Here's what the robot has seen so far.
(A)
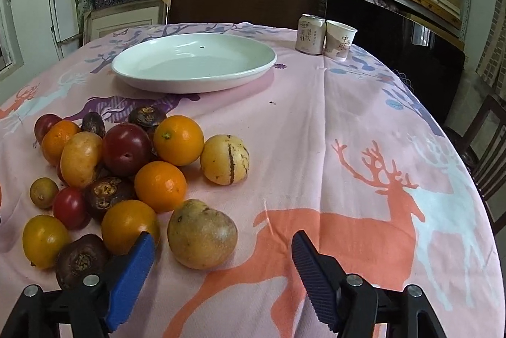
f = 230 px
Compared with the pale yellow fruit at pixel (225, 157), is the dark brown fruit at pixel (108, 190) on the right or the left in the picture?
Left
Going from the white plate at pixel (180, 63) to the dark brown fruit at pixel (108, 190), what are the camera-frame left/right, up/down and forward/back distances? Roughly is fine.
0 inches left, 8 inches down, 8 inches back
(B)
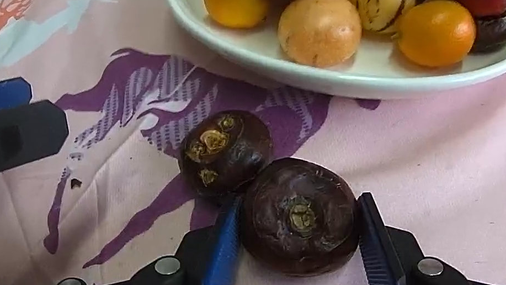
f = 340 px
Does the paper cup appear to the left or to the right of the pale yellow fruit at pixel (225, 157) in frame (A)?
Right
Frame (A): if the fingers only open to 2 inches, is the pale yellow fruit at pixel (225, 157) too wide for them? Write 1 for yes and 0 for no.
0
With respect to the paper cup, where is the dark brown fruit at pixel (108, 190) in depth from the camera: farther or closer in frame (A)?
Closer
